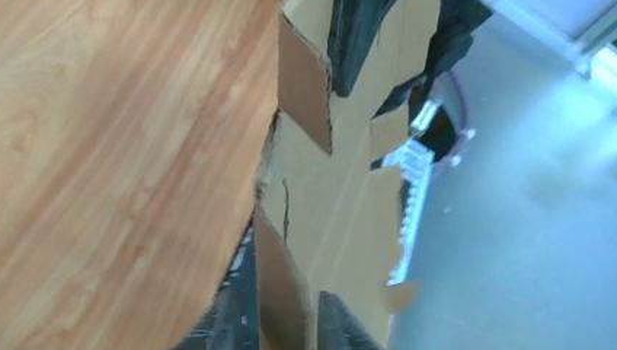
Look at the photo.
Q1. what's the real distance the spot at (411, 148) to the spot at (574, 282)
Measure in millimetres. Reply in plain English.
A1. Straight line: 200 millimeters.

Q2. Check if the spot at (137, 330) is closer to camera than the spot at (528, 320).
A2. yes

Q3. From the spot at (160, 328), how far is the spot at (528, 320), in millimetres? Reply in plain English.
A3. roughly 323 millimeters

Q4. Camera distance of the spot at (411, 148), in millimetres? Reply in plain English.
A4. That's 581 millimeters.

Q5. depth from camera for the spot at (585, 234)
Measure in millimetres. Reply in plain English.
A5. It's roughly 639 millimeters from the lens.

